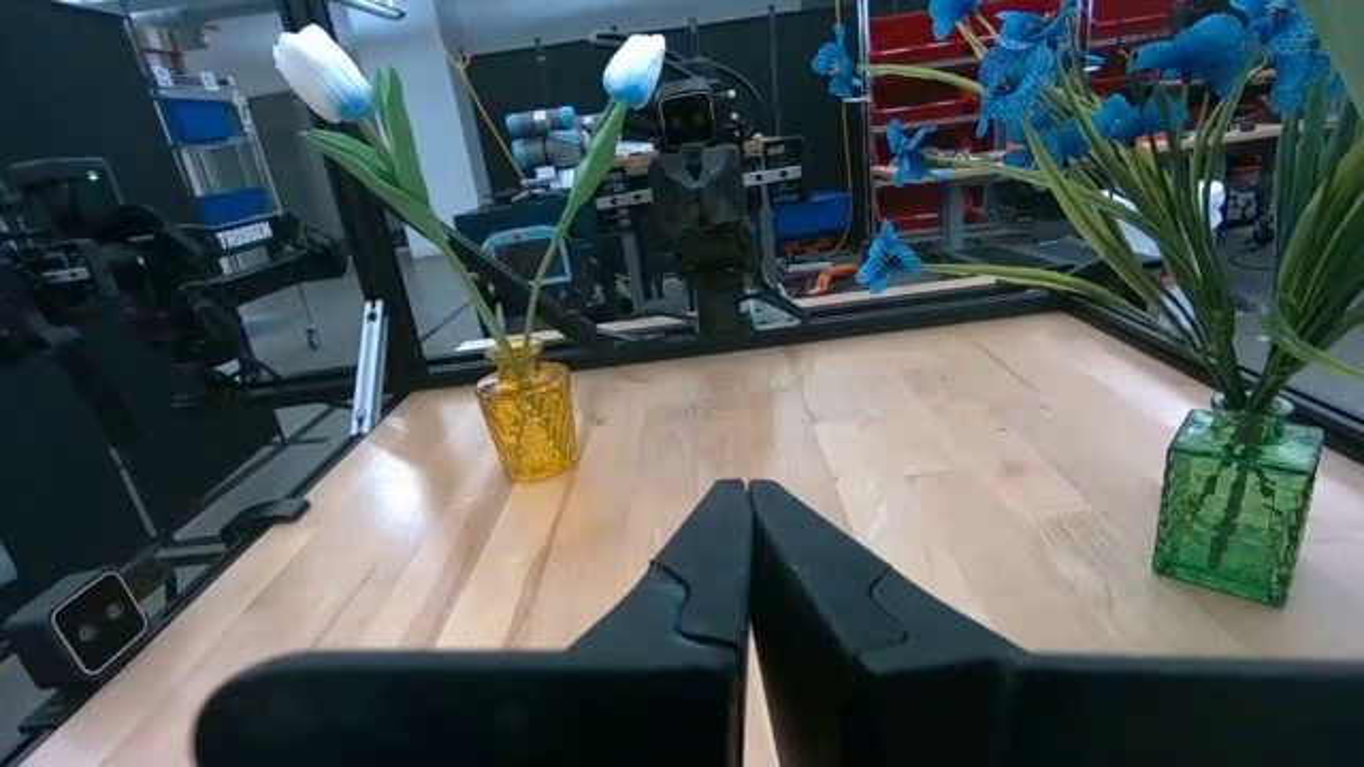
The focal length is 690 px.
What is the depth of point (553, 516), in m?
0.480
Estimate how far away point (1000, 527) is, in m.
0.398
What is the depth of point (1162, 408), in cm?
50.7
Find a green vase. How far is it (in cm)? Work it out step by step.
Position in the image: (1243, 457)
Endpoints: (1214, 588), (1253, 415)
Span in the image = √((1253 − 1214)² + (588 − 415)²) = 177 px
True span ≈ 8.4 cm
Distance from the camera = focal length × true span ÷ span in the image = 690 × 8.4 ÷ 177 = 32.7 cm
